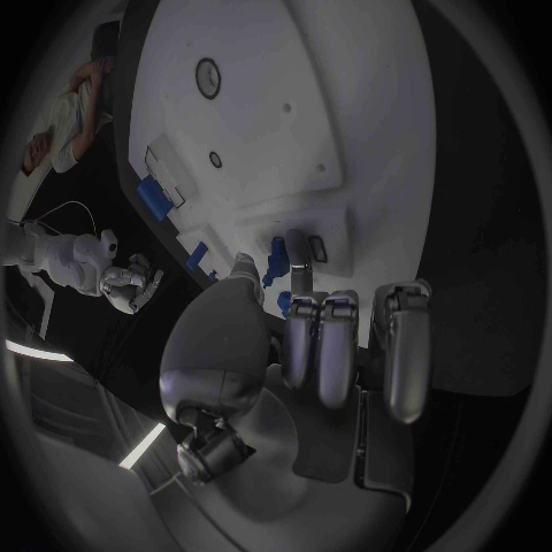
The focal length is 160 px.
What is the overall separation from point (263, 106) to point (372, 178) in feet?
0.217

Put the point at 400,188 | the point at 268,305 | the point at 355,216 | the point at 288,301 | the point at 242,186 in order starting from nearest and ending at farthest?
the point at 400,188, the point at 355,216, the point at 242,186, the point at 288,301, the point at 268,305

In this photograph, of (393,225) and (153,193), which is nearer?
(393,225)

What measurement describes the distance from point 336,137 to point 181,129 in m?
0.133

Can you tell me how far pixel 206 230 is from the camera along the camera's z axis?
0.199 m

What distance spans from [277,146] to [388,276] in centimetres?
11.1

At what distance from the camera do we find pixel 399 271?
0.326ft

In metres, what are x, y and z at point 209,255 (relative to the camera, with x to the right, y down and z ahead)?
(-0.115, -0.027, 0.246)

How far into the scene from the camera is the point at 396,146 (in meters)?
0.053

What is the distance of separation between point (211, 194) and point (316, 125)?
13.1 cm

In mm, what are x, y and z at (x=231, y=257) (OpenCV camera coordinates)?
(-72, -23, 234)

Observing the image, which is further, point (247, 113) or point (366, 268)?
point (366, 268)

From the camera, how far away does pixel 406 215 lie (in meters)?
0.072

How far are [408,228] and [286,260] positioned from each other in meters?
0.097

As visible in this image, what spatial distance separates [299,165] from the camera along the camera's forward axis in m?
0.080

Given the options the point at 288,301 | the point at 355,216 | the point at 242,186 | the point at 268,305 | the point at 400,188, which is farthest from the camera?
the point at 268,305

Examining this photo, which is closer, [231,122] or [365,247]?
[231,122]

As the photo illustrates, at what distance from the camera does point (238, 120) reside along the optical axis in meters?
0.075

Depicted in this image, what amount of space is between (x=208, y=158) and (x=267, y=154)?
0.058 m

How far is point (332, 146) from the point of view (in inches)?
2.55

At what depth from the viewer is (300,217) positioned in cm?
10.8

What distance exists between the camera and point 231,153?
3.73 inches

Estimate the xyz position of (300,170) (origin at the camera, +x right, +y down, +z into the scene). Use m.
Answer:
(0.013, -0.049, 0.083)
